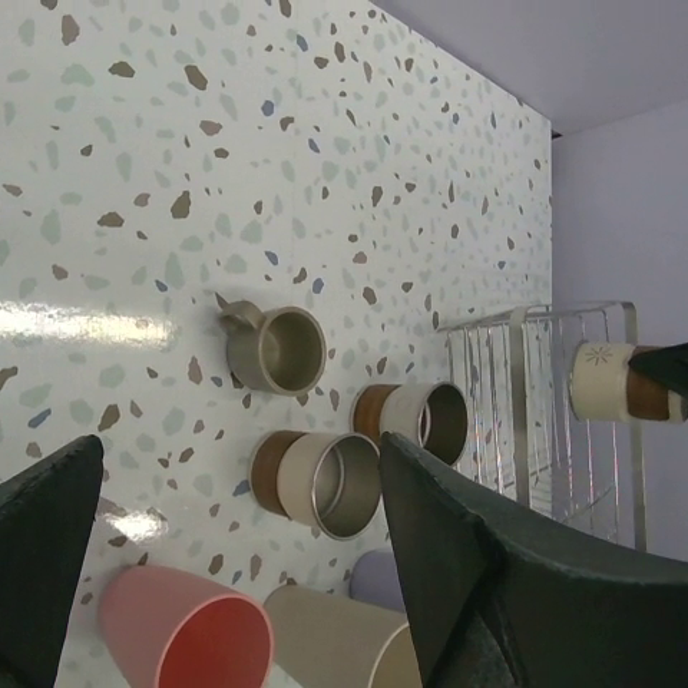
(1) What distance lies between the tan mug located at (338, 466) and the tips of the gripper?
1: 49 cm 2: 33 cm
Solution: 2
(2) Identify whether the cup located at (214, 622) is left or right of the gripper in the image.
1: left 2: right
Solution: 1
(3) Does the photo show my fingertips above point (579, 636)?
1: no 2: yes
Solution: 2
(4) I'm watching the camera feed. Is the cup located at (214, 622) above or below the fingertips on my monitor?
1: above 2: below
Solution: 2
